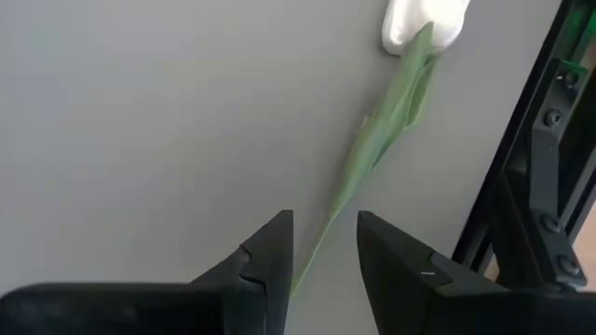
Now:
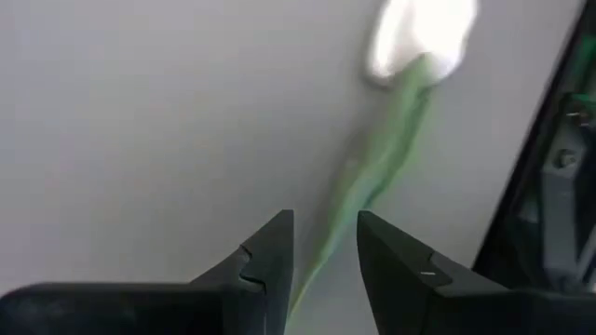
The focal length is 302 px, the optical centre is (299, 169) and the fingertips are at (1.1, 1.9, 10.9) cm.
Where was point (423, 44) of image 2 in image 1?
[431, 14]
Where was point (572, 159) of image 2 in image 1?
[557, 117]
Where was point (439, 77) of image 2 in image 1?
[445, 43]
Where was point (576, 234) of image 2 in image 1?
[559, 182]
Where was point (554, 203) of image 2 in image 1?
[541, 156]
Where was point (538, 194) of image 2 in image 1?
[528, 149]
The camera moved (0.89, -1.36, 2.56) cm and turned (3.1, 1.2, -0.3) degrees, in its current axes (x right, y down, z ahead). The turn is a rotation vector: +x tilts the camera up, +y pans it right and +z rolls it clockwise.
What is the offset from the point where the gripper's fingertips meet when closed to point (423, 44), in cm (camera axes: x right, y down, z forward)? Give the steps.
Match in image 1: (431, 14)
Lens distortion: small
Without the rotation = (431, 14) rotated by (-3.1, -1.2, 0.3) degrees = (421, 36)
Disparity in y = 36 - 44 = -8 px, too small to triangulate
Depth by eye: about 11.6 cm
Right of the camera = (x - centre x) * depth / focal length = (423 - 299) * 11.6 / 302 = 4.8 cm
Down from the camera = (y - centre y) * depth / focal length = (44 - 169) * 11.6 / 302 = -4.8 cm
Offset = (right, down, depth) - fingertips = (4.8, -4.8, 11.6) - (1.1, 1.9, 10.9) = (3.7, -6.7, 0.7) cm
Is that point where the fingertips would close? no
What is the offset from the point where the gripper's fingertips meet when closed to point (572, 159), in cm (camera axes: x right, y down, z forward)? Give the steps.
Match in image 1: (557, 117)
Lens distortion: small
Without the rotation = (557, 117) rotated by (-3.1, -1.2, 0.3) degrees = (545, 136)
Disparity in x = 545 - 572 = -27 px
Pixels from centre = 545 - 299 = 246 px
Depth = (focal length * move right - pixels from centre * move ahead) / disparity = (302 * 0.89 - 246 * 2.56) / (-27) = (268.78 - 629.76) / (-27) = -360.98 / (-27) = 13.4 cm
Right of the camera: about 12.3 cm
Down from the camera: about -0.4 cm
Offset = (right, down, depth) - fingertips = (12.3, -0.4, 13.4) - (1.1, 1.9, 10.9) = (11.2, -2.3, 2.5) cm
Is that point where the fingertips would close? no
